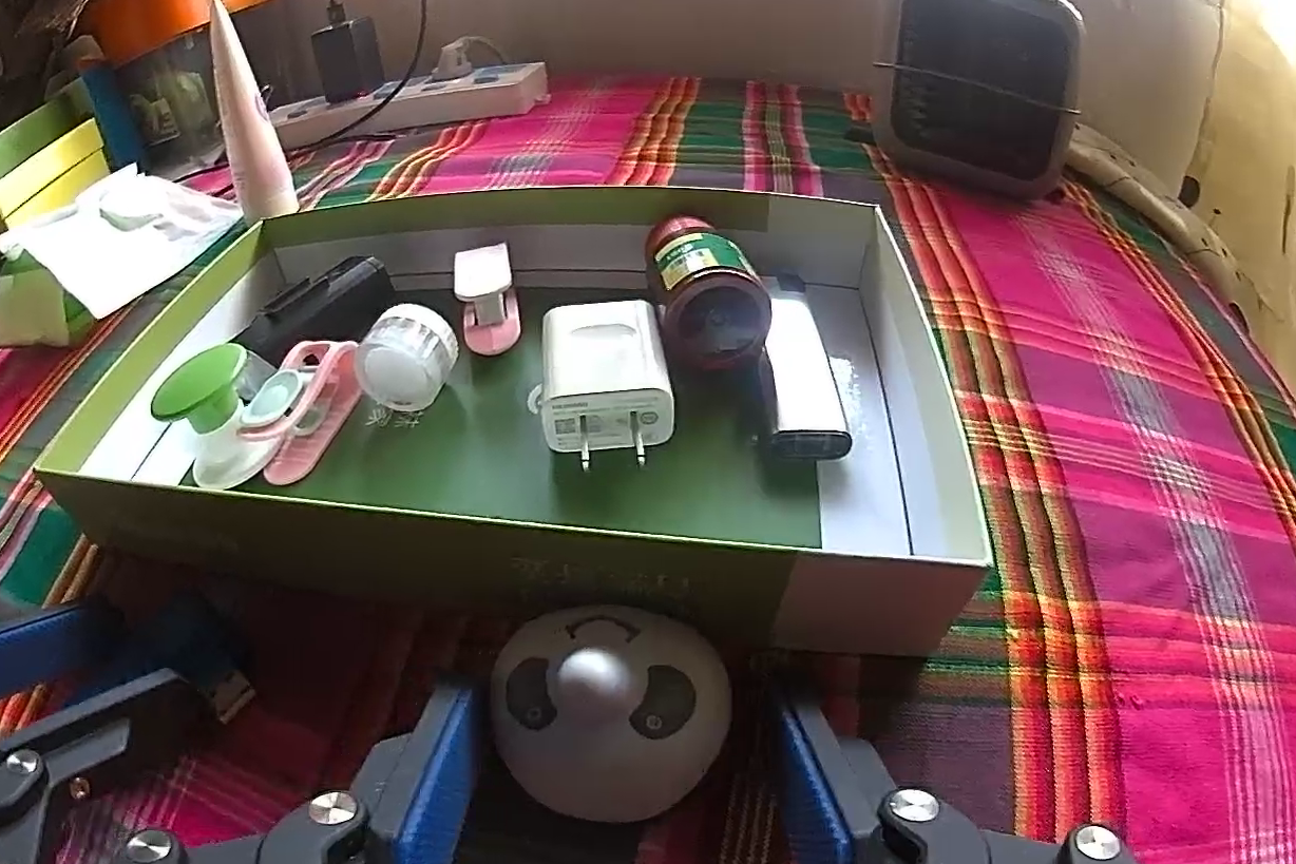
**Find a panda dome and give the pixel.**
column 610, row 723

